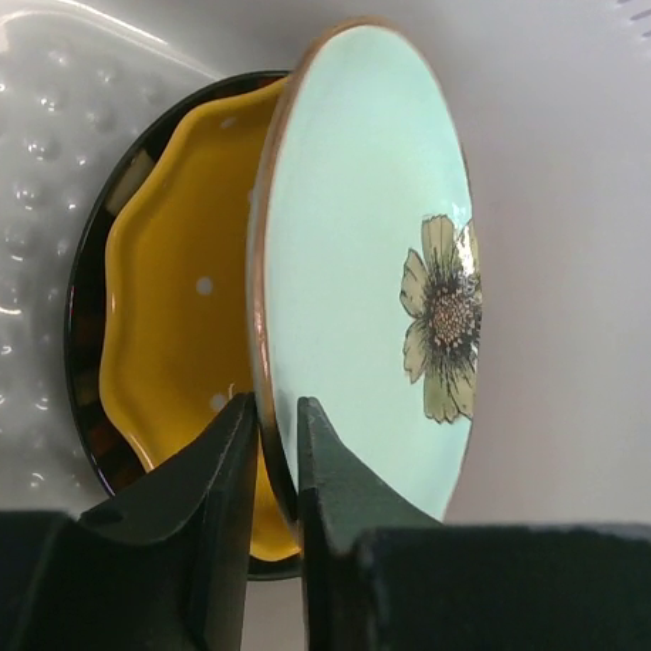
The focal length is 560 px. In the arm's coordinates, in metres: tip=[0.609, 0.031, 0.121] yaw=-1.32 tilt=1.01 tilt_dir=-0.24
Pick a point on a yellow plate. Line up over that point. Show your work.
Yellow plate: at (174, 366)
Going straight down, the gripper lands at: (175, 382)
Offset right in the picture ≈ 0.000 m
Offset up in the picture ≈ 0.006 m
Picture right, in the arm's axes = (cos(yaw), sin(yaw)) = (cos(-1.32), sin(-1.32)) = (0.248, -0.969)
Picture up, in the arm's axes = (-sin(yaw), cos(yaw)) = (0.969, 0.248)
Move = offset right × picture right + offset up × picture up = 0.000 × (0.248, -0.969) + 0.006 × (0.969, 0.248) = (0.006, 0.001) m
New position = tip + move = (0.609, 0.031) + (0.006, 0.001) = (0.615, 0.032) m
Length of the move = √(0.006² + 0.001²) = 0.006 m
Lined up already (within 0.02 m)? 0.006 < 0.02, so yes
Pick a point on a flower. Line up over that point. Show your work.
Flower: at (442, 287)
Going straight down, the gripper lands at: (175, 382)
Offset right in the picture ≈ 0.106 m
Offset up in the picture ≈ 0.037 m
Picture right, in the arm's axes = (cos(yaw), sin(yaw)) = (cos(-1.32), sin(-1.32)) = (0.248, -0.969)
Picture up, in the arm's axes = (-sin(yaw), cos(yaw)) = (0.969, 0.248)
Move = offset right × picture right + offset up × picture up = 0.106 × (0.248, -0.969) + 0.037 × (0.969, 0.248) = (0.062, -0.094) m
New position = tip + move = (0.609, 0.031) + (0.062, -0.094) = (0.671, -0.063) m
Length of the move = √(0.062² + (-0.094)²) = 0.113 m
Lined up already (within 0.02 m)? 0.113 ≥ 0.02, so no
